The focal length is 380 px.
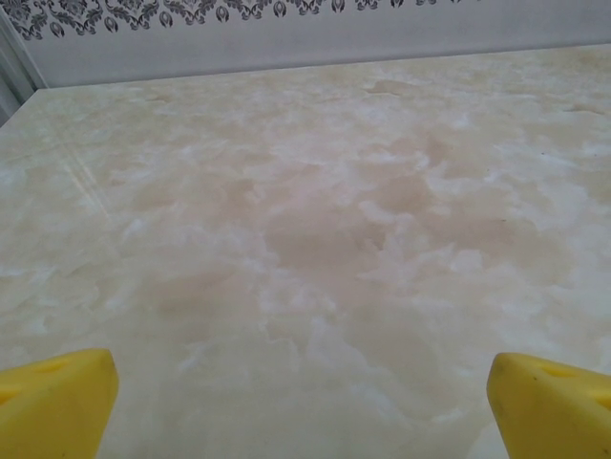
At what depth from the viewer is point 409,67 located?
369mm

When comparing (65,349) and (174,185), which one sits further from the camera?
(174,185)

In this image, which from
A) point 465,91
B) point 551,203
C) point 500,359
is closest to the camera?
point 500,359

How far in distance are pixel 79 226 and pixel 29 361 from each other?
96 millimetres

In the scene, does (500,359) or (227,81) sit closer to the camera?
(500,359)

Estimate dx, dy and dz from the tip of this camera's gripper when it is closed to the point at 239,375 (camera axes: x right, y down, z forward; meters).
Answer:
(-0.029, 0.032, 0.081)

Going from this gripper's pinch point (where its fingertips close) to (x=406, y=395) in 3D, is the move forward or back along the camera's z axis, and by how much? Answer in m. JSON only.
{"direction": "forward", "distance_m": 0.069}

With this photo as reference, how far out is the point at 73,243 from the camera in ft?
0.793

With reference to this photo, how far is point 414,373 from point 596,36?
44.0 cm

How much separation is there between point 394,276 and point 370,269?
1.4cm

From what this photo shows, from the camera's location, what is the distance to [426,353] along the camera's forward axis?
0.174 meters

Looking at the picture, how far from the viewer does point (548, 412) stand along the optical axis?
72 mm

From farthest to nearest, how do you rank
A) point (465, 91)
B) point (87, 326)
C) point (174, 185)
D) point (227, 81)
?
point (227, 81) > point (465, 91) > point (174, 185) > point (87, 326)

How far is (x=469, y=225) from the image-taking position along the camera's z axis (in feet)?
0.738

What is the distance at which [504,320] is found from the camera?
182mm

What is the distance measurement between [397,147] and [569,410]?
0.237 meters

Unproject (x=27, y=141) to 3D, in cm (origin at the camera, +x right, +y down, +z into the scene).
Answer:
(-24.5, -8.2, 33.4)

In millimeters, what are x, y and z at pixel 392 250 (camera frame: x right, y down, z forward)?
(54, 10, 217)

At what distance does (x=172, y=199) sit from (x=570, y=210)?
25.7cm

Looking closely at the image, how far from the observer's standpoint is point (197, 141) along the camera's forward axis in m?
0.311

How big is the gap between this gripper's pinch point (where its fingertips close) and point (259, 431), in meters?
0.083

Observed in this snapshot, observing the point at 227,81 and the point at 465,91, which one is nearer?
the point at 465,91

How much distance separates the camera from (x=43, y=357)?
7.43 inches

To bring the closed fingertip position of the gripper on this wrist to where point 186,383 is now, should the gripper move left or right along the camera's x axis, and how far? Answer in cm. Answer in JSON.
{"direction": "left", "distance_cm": 5.3}

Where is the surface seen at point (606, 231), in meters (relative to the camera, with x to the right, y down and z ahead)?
(0.177, 0.000, 0.213)

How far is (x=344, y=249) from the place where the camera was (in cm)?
22.0

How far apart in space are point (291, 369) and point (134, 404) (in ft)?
0.240
